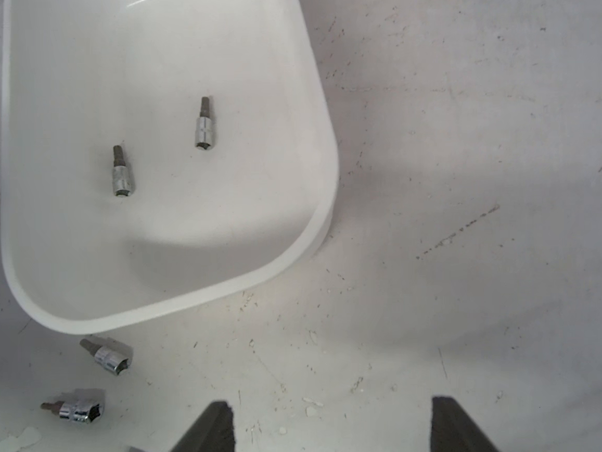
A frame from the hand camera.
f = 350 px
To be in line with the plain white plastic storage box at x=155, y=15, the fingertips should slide 5.3 inches left.
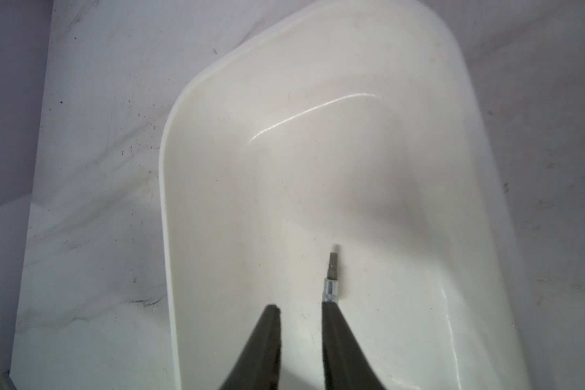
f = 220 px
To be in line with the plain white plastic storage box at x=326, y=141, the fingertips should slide 0.7 inches right.
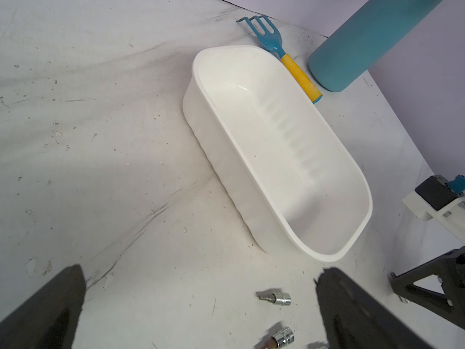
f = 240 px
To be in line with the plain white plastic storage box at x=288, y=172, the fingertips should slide 4.6 inches right.
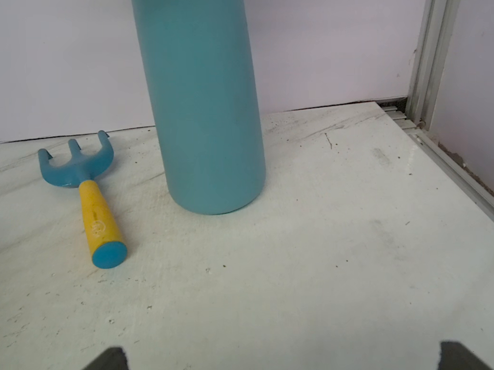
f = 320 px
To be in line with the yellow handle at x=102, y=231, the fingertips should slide 5.7 inches left.
